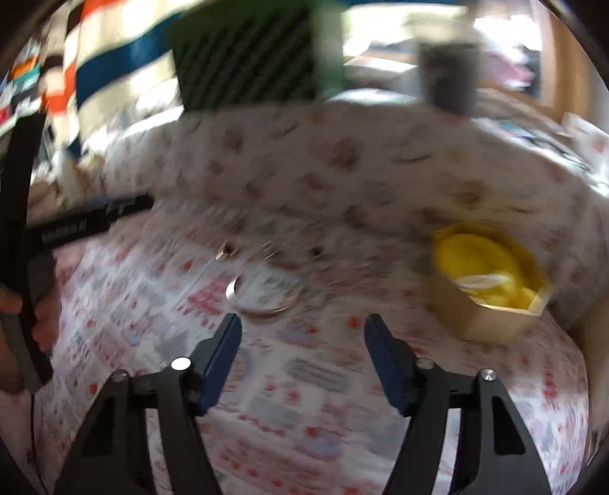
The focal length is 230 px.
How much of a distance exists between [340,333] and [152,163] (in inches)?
15.58

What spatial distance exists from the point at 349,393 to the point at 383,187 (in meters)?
0.190

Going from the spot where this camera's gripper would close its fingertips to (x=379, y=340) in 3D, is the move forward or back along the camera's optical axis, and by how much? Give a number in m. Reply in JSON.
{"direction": "back", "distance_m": 0.038}

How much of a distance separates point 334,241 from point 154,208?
1.051 feet

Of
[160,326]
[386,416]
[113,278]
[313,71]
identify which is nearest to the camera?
[386,416]

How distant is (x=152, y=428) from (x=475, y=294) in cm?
25.0

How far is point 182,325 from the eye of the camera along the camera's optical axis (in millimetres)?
177

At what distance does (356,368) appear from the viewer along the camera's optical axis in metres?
0.147

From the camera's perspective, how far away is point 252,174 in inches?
10.74

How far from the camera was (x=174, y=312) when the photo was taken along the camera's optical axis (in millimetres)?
187

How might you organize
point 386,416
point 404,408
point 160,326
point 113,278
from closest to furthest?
1. point 404,408
2. point 386,416
3. point 160,326
4. point 113,278

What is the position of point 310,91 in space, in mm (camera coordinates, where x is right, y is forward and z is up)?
(6, 161, 140)

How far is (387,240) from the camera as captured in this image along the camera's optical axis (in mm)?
246

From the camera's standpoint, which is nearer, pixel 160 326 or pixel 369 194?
pixel 160 326

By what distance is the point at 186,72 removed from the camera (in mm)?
171

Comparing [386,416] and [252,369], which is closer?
[386,416]

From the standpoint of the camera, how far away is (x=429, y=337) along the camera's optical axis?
0.515 ft

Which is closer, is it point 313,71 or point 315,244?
point 313,71

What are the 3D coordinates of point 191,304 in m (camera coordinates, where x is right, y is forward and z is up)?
(-0.102, 0.194, -0.043)

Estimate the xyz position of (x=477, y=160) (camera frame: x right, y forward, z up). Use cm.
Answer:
(15.7, 15.4, 8.8)

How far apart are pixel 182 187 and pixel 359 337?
1.117 ft

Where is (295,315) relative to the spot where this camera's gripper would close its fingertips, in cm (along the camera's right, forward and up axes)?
(-0.7, 5.5, -1.0)

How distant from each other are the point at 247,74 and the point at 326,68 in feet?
0.237

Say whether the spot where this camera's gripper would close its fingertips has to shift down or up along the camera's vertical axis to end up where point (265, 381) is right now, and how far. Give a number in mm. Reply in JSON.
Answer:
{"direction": "down", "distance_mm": 48}

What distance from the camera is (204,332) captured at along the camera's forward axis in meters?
0.174

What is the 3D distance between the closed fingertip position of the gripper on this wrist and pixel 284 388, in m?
0.053

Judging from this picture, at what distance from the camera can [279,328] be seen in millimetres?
176
